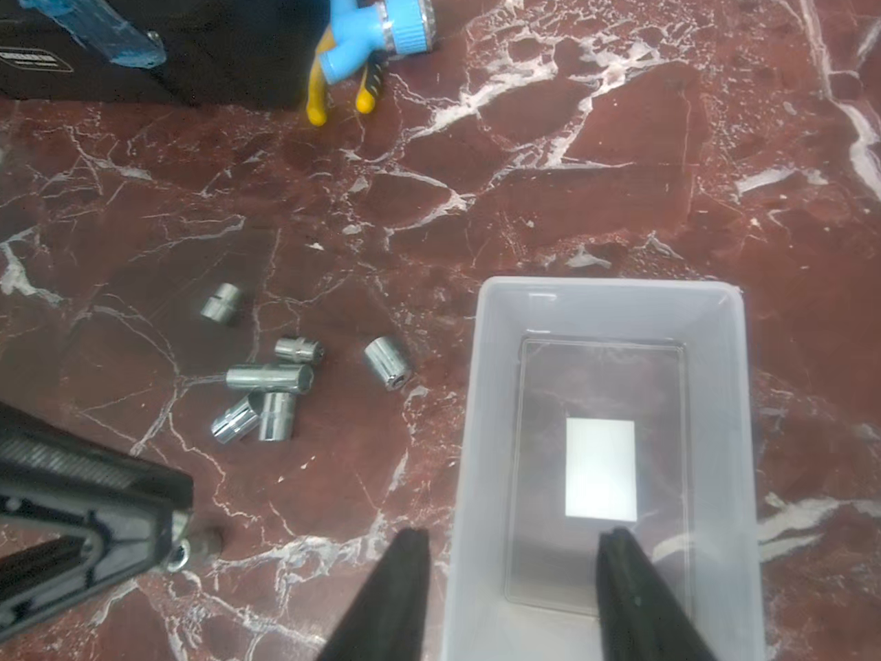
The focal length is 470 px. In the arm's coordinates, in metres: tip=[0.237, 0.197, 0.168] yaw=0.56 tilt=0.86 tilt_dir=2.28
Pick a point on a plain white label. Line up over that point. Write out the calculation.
Plain white label: at (600, 440)
Going straight down, the gripper lands at: (561, 515)
Error right in the image ≈ 0.021 m
Error up in the image ≈ 0.034 m
Image right, in the arm's axes = (cos(yaw), sin(yaw)) = (cos(0.56), sin(0.56)) = (0.847, 0.531)
Image up, in the arm's axes = (-sin(yaw), cos(yaw)) = (-0.531, 0.847)
Move = error right · image right + error up · image up = 0.021 · (0.847, 0.531) + 0.034 · (-0.531, 0.847) = (0.000, 0.040) m
New position = tip + move = (0.237, 0.197) + (0.000, 0.040) = (0.237, 0.237) m
Distance to move = √(0.000² + 0.040²) = 0.040 m
Lined up before the move (within 0.02 m)? 0.040 ≥ 0.02, so no
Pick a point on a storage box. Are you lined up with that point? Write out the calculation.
Storage box: at (610, 374)
Going straight down, the gripper lands at: (561, 515)
Error right in the image ≈ 0.029 m
Error up in the image ≈ 0.067 m
Image right, in the arm's axes = (cos(yaw), sin(yaw)) = (cos(0.56), sin(0.56)) = (0.847, 0.531)
Image up, in the arm's axes = (-sin(yaw), cos(yaw)) = (-0.531, 0.847)
Move = error right · image right + error up · image up = 0.029 · (0.847, 0.531) + 0.067 · (-0.531, 0.847) = (-0.011, 0.072) m
New position = tip + move = (0.237, 0.197) + (-0.011, 0.072) = (0.226, 0.269) m
Distance to move = √((-0.011)² + 0.072²) = 0.073 m
Lined up (within 0.02 m)? 0.073 ≥ 0.02, so no
